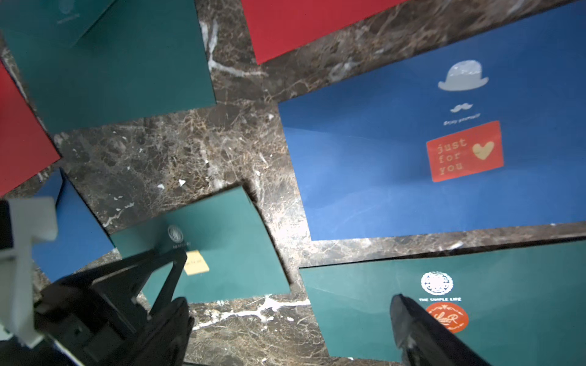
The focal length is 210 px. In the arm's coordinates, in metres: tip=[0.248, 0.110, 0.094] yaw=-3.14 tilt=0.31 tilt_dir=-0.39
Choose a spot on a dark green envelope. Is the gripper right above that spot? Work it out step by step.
Dark green envelope: at (133, 71)
Spot straight below the gripper: (320, 217)
Offset right in the picture ≈ -0.165 m
Offset up in the picture ≈ 0.107 m
Picture right, in the arm's axes = (cos(yaw), sin(yaw)) = (cos(-3.14), sin(-3.14)) = (-1.000, -0.002)
Picture up, in the arm's axes = (-sin(yaw), cos(yaw)) = (0.002, -1.000)
Move = offset right * picture right + offset up * picture up = -0.165 * (-1.000, -0.002) + 0.107 * (0.002, -1.000) = (0.165, -0.107) m
New position = tip + move = (0.248, 0.110) + (0.165, -0.107) = (0.413, 0.003) m
Distance to move = sqrt(0.165^2 + (-0.107)^2) = 0.197 m
Lined up (within 0.02 m)? 0.197 >= 0.02, so no
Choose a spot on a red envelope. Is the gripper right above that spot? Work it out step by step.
Red envelope: at (285, 24)
Spot straight below the gripper: (320, 217)
Offset right in the picture ≈ -0.029 m
Offset up in the picture ≈ 0.127 m
Picture right, in the arm's axes = (cos(yaw), sin(yaw)) = (cos(-3.14), sin(-3.14)) = (-1.000, -0.002)
Picture up, in the arm's axes = (-sin(yaw), cos(yaw)) = (0.002, -1.000)
Move = offset right * picture right + offset up * picture up = -0.029 * (-1.000, -0.002) + 0.127 * (0.002, -1.000) = (0.029, -0.127) m
New position = tip + move = (0.248, 0.110) + (0.029, -0.127) = (0.277, -0.017) m
Distance to move = sqrt(0.029^2 + (-0.127)^2) = 0.130 m
Lined up (within 0.02 m)? 0.130 >= 0.02, so no
